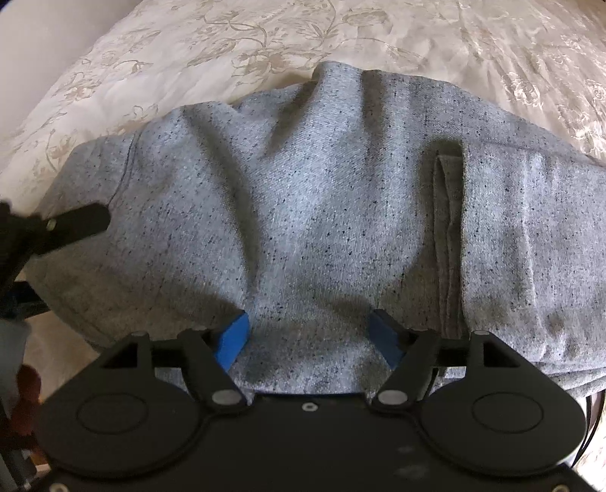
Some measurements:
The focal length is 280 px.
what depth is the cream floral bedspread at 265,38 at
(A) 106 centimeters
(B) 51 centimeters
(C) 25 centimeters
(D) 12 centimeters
C
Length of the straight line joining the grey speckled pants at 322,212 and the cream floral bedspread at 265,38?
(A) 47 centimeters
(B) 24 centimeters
B
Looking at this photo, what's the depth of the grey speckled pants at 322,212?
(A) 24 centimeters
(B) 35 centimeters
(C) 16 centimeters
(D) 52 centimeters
C
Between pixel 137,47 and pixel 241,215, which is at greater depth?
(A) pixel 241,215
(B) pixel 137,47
B
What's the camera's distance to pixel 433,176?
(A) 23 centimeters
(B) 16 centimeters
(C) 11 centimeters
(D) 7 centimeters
B
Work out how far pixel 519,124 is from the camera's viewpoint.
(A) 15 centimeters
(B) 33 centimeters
A
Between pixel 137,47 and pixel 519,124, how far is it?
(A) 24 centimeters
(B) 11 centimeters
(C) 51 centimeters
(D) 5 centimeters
C
